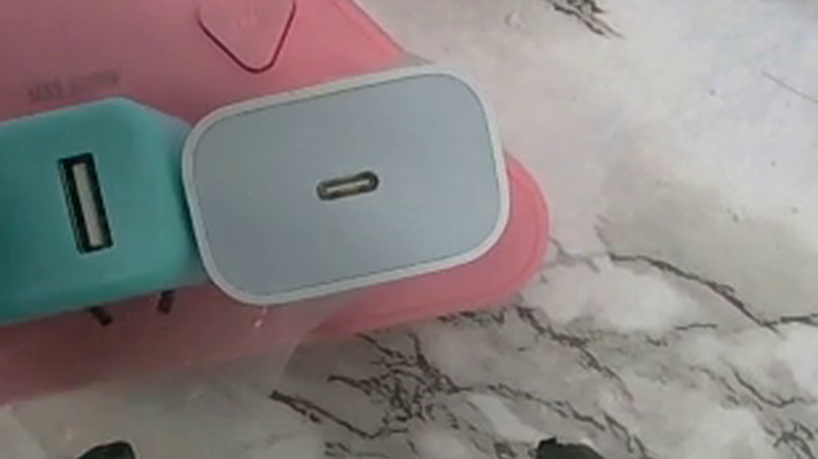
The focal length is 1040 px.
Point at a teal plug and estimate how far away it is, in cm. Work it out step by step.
Location: (22, 220)
Edges: (17, 118), (59, 312)
Apparent size = √((59 − 17)² + (312 − 118)²) = 198 px
Real size ≈ 2.6 cm
Distance = focal length × real size ÷ apparent size = 1040 × 2.6 ÷ 198 = 13.7 cm
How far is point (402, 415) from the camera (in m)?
0.215
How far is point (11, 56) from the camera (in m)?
0.170
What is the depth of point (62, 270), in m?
0.136
